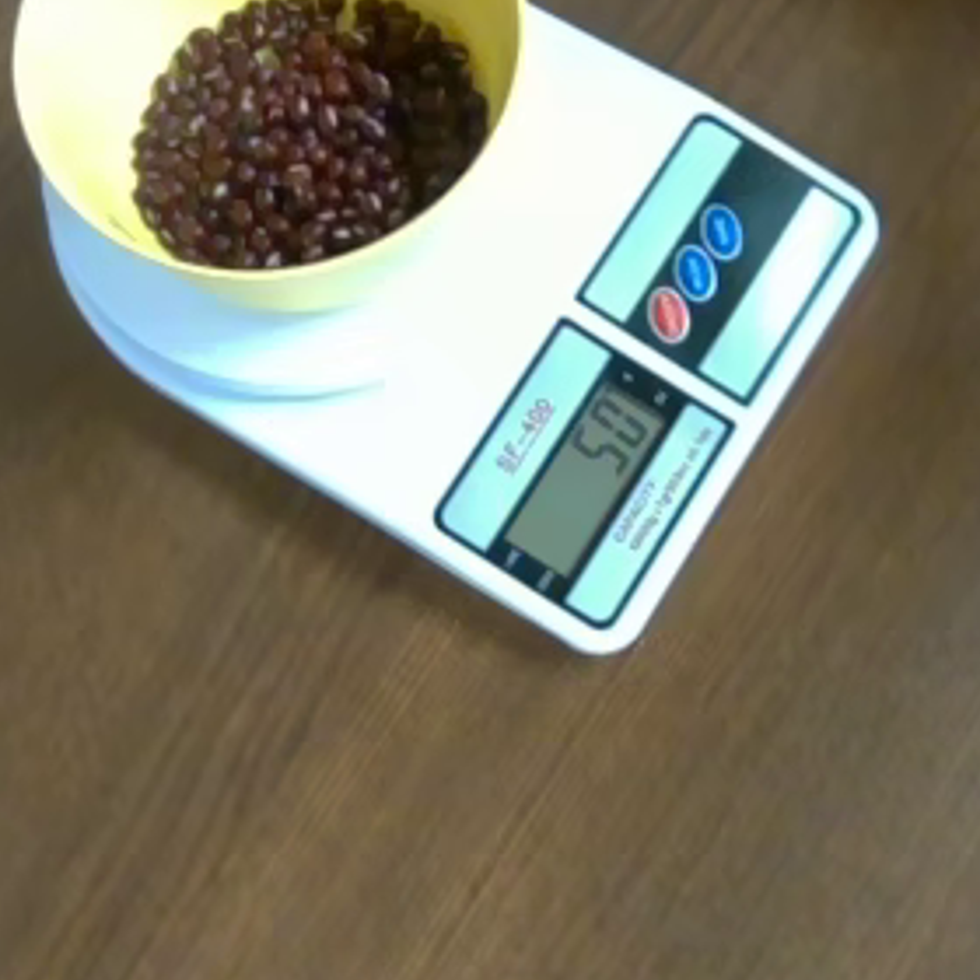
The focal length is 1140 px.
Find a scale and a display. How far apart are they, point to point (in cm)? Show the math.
Scale: pixel (523, 407), depth ≈ 30.5 cm
Display: pixel (561, 516), depth ≈ 30.2 cm
Difference across the image ≈ 3.1 cm
Depth difference = 30.5 - 30.2 = 0.3 cm
Total distance = √(difference across the image² + depth difference²) = √(3.1² + 0.3²) = 3.1 cm
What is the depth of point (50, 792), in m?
0.312
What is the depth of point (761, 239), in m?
0.316
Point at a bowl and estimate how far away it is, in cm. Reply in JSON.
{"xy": [113, 8], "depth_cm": 28.3}
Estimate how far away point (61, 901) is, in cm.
30.6
